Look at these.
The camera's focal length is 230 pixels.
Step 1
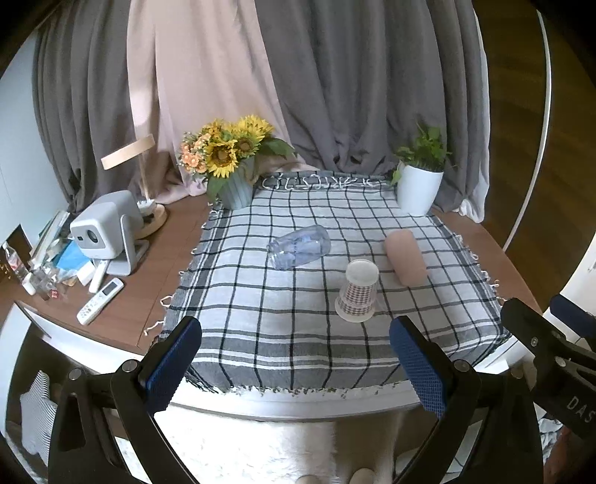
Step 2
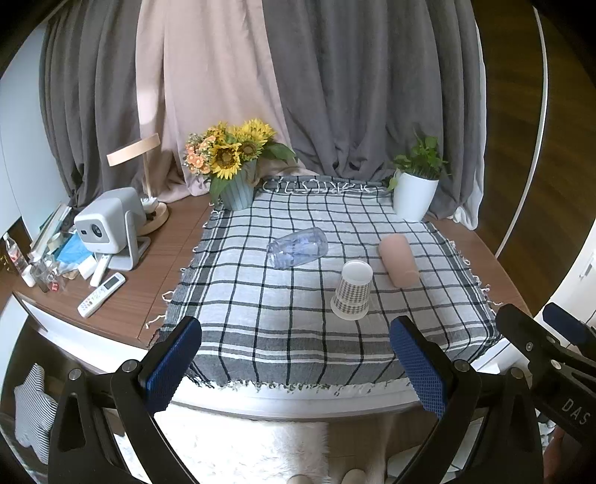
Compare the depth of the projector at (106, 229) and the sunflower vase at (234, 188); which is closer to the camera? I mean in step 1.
projector
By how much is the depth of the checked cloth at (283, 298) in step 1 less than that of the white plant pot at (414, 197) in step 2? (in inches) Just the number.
6.9
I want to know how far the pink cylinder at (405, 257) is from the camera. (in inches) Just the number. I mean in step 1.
16.0
